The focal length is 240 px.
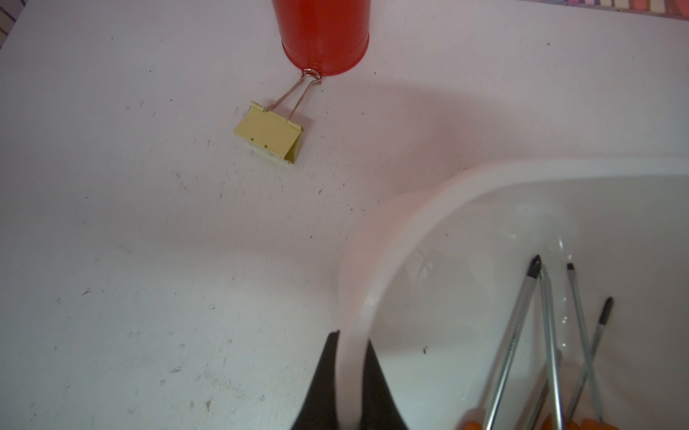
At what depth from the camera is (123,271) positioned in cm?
19.9

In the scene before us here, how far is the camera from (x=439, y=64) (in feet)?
0.812

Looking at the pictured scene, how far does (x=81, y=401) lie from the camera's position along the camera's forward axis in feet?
0.583

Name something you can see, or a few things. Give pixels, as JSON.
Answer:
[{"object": "storage box", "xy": [558, 167]}]

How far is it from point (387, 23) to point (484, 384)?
313 millimetres

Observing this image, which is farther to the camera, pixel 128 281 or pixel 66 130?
pixel 66 130

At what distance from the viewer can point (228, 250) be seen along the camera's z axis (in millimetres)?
203

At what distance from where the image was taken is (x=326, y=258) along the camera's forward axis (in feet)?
0.660

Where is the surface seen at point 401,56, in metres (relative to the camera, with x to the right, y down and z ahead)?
(0.059, -0.152, 0.249)

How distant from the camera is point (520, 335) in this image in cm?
14.6

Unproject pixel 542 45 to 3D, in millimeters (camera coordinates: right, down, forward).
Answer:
(209, -165, 253)

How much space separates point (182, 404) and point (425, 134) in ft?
0.940

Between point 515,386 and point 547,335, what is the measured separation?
0.035 m

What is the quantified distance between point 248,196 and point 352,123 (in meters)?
0.116

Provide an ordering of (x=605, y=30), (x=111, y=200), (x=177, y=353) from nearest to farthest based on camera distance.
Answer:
1. (x=177, y=353)
2. (x=111, y=200)
3. (x=605, y=30)

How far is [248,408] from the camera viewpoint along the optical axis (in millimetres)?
177

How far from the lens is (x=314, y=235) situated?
0.675 ft

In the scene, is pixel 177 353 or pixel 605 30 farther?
pixel 605 30
